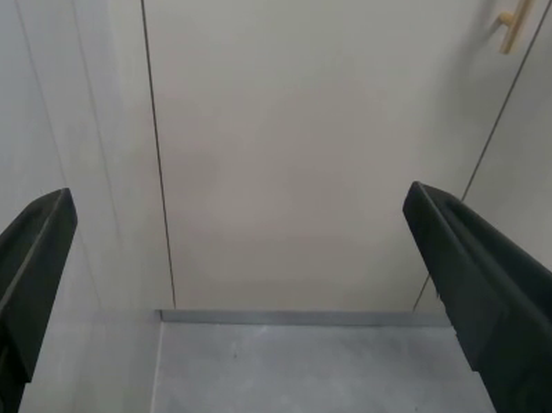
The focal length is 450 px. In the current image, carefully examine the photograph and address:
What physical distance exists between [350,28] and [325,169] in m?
0.17

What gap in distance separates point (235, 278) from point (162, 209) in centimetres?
18.0

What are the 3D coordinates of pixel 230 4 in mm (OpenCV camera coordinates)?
(-45, -192, 432)

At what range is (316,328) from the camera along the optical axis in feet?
2.81

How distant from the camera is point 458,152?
58.7cm

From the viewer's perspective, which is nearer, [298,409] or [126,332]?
[126,332]

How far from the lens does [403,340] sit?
2.859ft

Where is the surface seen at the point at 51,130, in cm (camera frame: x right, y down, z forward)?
(-14.3, -4.9, 27.2)

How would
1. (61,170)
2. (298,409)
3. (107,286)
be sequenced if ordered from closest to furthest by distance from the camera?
1. (61,170)
2. (107,286)
3. (298,409)

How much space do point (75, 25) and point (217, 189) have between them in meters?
0.30

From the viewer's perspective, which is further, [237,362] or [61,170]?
[237,362]

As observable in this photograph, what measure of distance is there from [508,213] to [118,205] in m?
0.51

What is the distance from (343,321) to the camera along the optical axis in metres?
0.88

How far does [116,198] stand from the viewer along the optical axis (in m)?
0.44

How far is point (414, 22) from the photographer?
18.56 inches

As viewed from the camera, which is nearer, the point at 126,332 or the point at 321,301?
the point at 126,332

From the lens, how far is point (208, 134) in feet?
1.74

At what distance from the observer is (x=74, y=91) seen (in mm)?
316

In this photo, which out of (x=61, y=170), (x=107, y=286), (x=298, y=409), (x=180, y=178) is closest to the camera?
(x=61, y=170)

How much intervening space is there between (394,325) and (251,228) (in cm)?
39.9

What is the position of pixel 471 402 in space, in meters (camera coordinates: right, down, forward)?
(0.324, 0.331, 0.800)

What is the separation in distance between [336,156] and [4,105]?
1.355 ft

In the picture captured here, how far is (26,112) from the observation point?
238 millimetres
